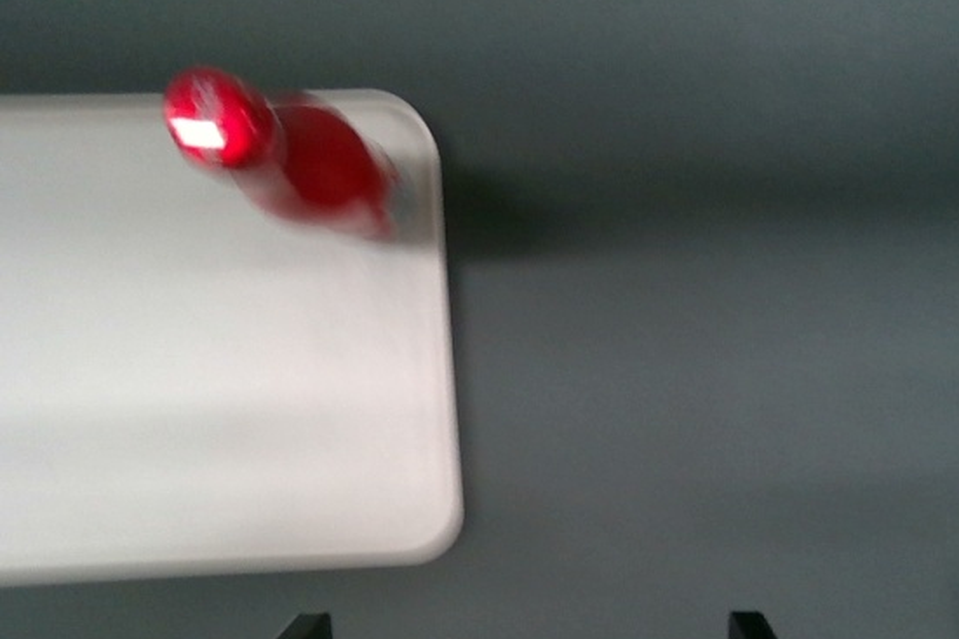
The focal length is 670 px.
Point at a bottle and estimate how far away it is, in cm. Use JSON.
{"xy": [291, 154], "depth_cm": 23.4}
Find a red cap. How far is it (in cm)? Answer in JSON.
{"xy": [221, 122], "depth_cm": 20.4}
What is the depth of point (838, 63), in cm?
37.6
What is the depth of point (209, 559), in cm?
39.7
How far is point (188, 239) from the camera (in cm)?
37.0
